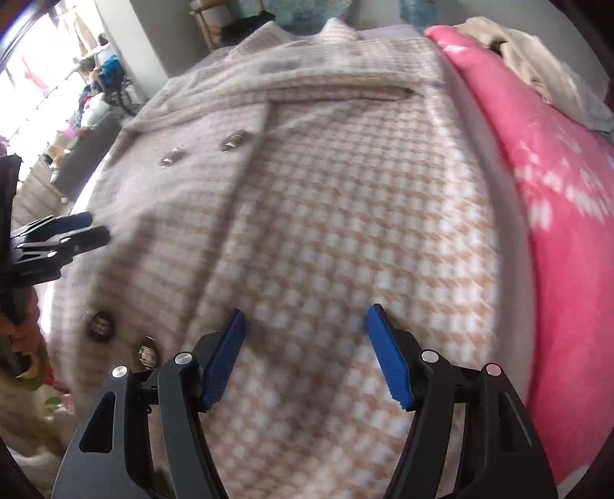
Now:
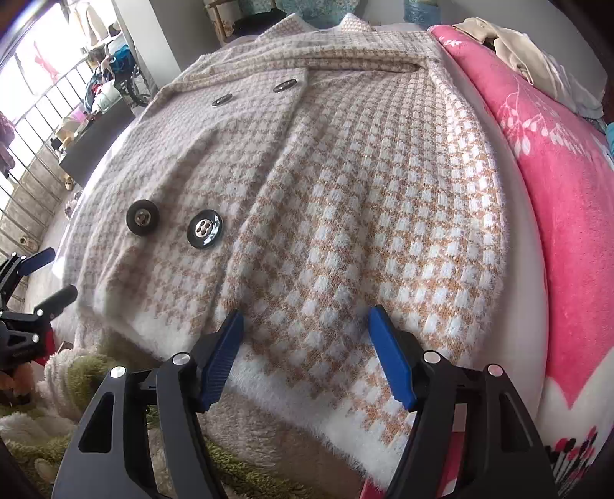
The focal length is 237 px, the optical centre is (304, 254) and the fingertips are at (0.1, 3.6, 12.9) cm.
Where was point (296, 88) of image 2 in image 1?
[245, 146]
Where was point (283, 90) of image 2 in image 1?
[229, 150]
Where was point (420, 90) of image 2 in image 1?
[412, 131]
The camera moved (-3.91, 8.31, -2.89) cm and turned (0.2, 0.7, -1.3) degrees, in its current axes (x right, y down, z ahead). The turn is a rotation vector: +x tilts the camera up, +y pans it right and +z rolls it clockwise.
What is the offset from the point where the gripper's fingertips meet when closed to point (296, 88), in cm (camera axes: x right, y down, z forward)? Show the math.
Same point in image 1: (245, 146)
Lens distortion: too large to triangulate
Estimated depth ≈ 19.7 cm
Right of the camera ≈ -0.8 cm
Down from the camera ≈ -16.8 cm
Offset = (right, down, depth) − fingertips = (-0.8, -16.8, 19.7) − (0.1, 3.6, 12.9) = (-0.9, -20.4, 6.8) cm
Between the fingers? no
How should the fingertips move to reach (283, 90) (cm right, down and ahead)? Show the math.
Same point in image 1: (229, 150)
Lens distortion: too large to triangulate
Estimated depth ≈ 20.2 cm
Right of the camera ≈ -2.2 cm
Down from the camera ≈ -16.9 cm
Offset = (right, down, depth) − fingertips = (-2.2, -16.9, 20.2) − (0.1, 3.6, 12.9) = (-2.3, -20.5, 7.3) cm
Between the fingers? no
